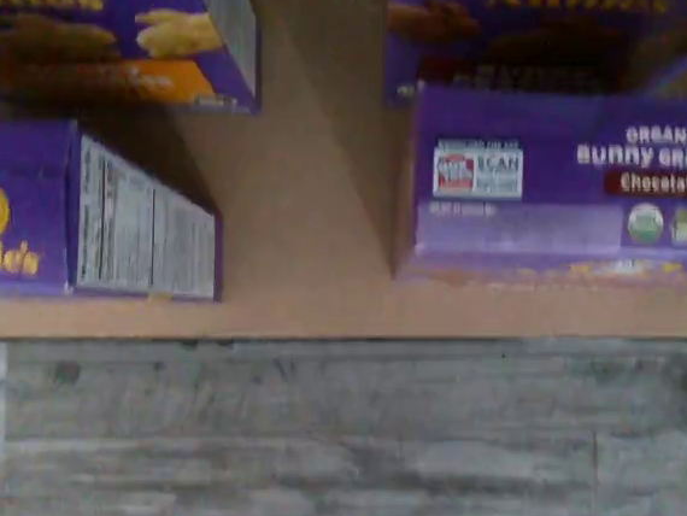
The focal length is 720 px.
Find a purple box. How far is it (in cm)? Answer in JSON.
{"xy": [89, 227], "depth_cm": 20.9}
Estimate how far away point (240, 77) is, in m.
0.343
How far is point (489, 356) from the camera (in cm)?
47.2
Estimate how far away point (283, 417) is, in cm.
46.4
